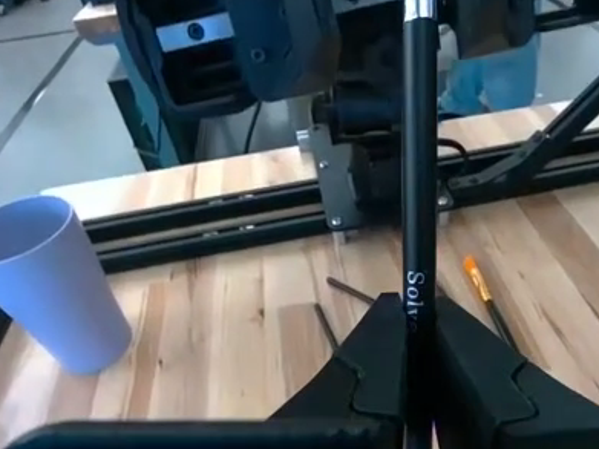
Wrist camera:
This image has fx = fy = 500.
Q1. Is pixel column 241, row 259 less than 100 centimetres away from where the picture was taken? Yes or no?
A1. Yes.

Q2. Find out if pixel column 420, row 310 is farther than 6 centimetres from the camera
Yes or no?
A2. Yes.

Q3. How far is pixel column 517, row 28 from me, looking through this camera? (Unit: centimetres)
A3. 17.3 centimetres from the camera.

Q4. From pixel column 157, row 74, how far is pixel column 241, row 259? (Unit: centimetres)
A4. Around 31.3 centimetres.

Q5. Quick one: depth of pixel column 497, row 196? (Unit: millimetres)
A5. Its depth is about 495 millimetres.

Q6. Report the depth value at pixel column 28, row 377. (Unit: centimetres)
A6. Its depth is about 43.0 centimetres.

